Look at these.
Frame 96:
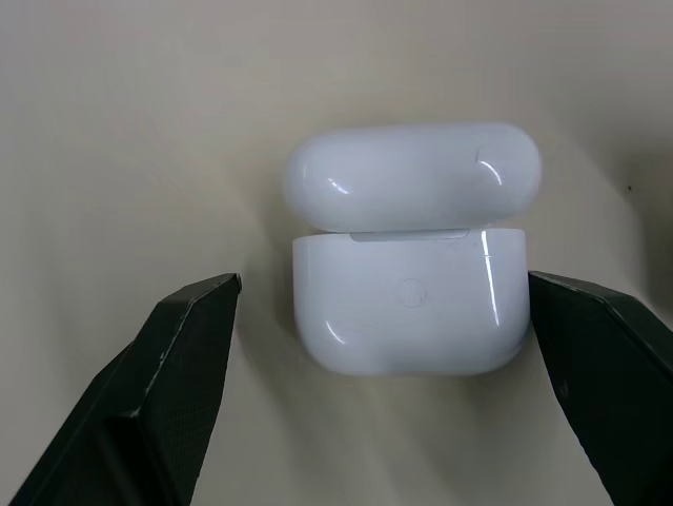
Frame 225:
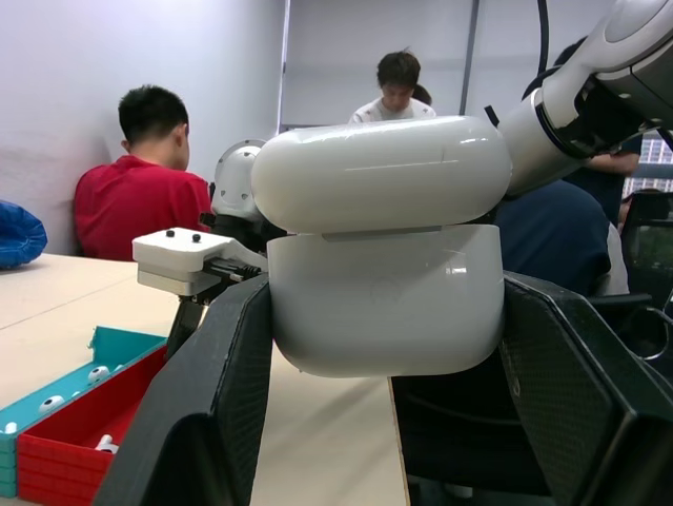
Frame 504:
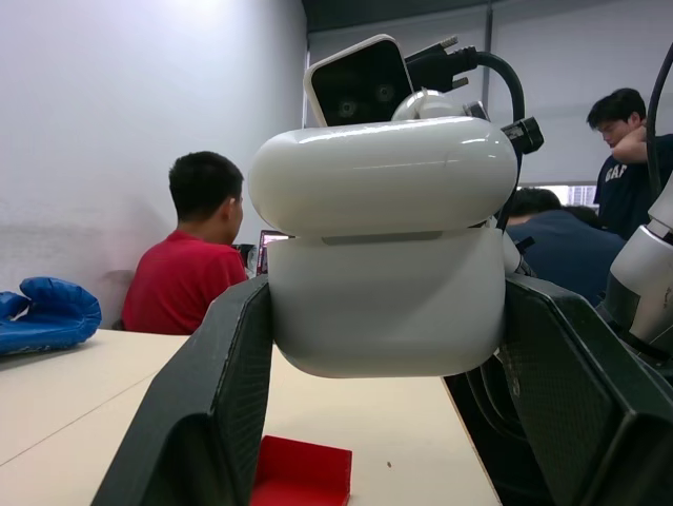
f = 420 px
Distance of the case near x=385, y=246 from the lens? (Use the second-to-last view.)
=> 87 millimeters.
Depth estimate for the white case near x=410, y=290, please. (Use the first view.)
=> 87 millimeters.
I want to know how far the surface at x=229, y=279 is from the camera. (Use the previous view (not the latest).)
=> 273 millimeters.
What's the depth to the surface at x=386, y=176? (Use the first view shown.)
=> 81 millimeters.
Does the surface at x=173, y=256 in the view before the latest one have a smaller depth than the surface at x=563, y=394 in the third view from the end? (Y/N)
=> N.
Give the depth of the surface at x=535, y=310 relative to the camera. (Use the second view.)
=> 78 millimeters.
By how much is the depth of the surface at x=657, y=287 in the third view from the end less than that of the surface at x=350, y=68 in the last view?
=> 90 millimeters.
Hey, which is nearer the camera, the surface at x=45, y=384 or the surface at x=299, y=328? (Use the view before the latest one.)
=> The surface at x=299, y=328.
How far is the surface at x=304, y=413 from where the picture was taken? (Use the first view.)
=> 110 millimeters.
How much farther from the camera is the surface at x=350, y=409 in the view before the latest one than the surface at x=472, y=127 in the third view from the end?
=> 264 millimeters.
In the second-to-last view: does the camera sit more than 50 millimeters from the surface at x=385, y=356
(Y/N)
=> Y.
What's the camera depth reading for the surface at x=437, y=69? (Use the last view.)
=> 201 millimeters.
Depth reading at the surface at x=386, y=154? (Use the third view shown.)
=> 78 millimeters.
